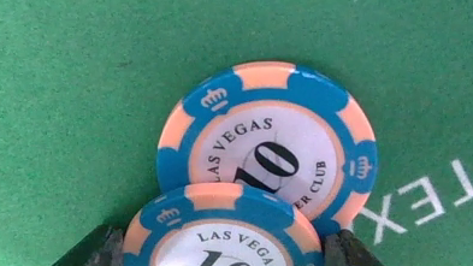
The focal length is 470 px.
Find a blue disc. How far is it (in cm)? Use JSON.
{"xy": [270, 125], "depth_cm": 8.2}
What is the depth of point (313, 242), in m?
0.08
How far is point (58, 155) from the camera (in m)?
0.09
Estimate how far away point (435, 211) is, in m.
0.09
